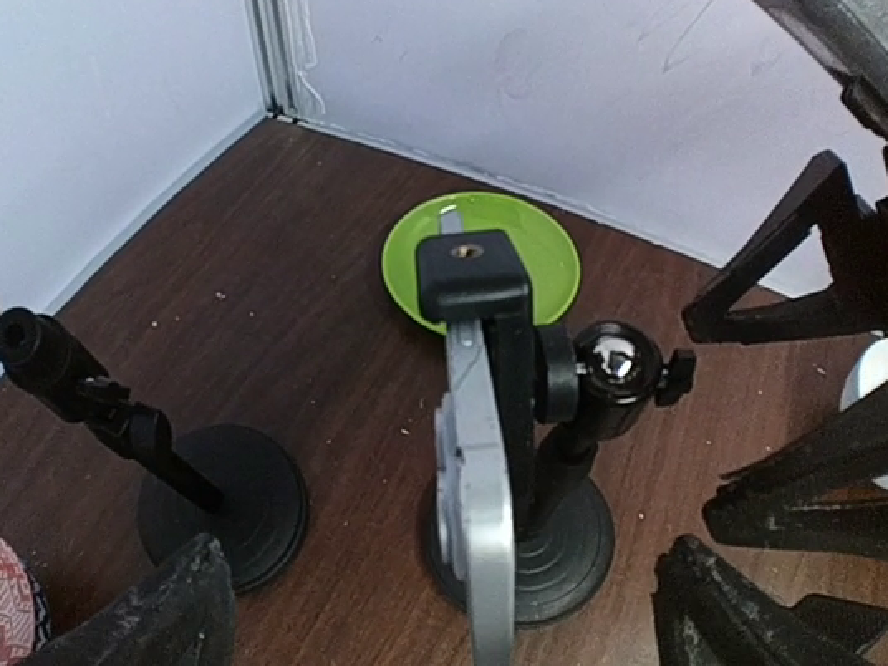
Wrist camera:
Operator: Does the green plate at [544, 244] lie left or right of the jaws?
Robot: right
Operator: What's the distance to the green plate at [544, 244] from the camera position? (in centimeters) A rough figure will do.
Robot: 45
